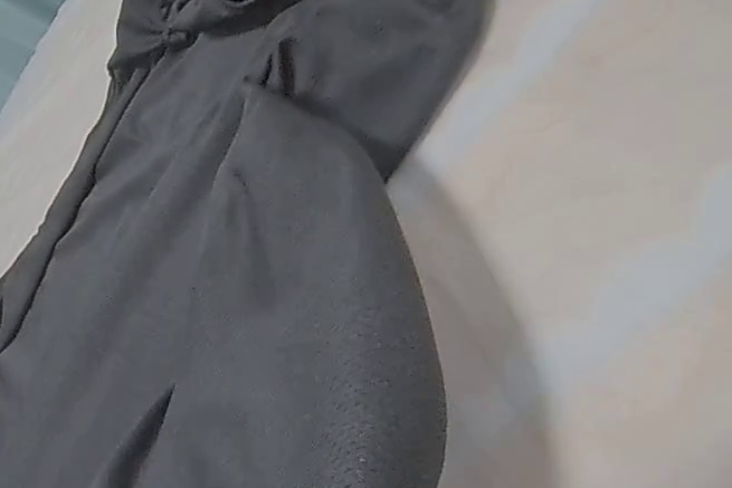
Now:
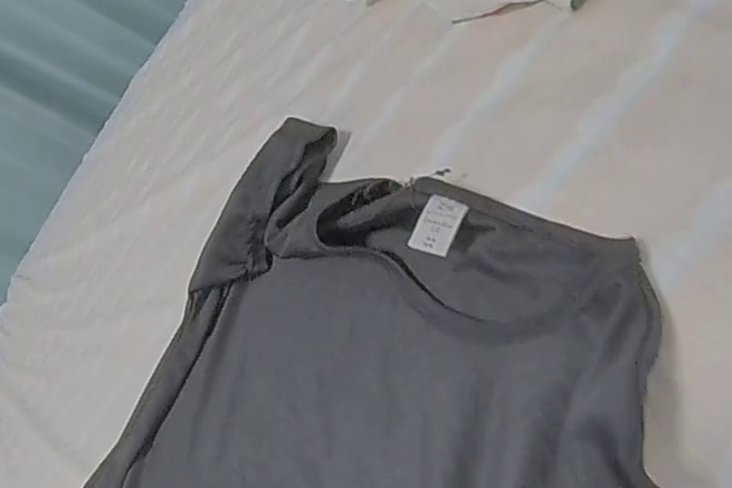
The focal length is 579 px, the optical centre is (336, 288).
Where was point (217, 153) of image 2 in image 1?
out of view
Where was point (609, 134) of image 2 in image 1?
out of view
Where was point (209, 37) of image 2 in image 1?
out of view
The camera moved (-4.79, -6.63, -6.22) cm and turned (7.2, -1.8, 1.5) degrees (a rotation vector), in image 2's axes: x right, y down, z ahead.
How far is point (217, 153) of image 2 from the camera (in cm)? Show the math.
In image 1: out of view, so can't triangulate
Depth by eye ~ 61.0 cm
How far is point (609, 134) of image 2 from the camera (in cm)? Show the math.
In image 1: out of view, so can't triangulate
Depth by eye ~ 24.9 cm
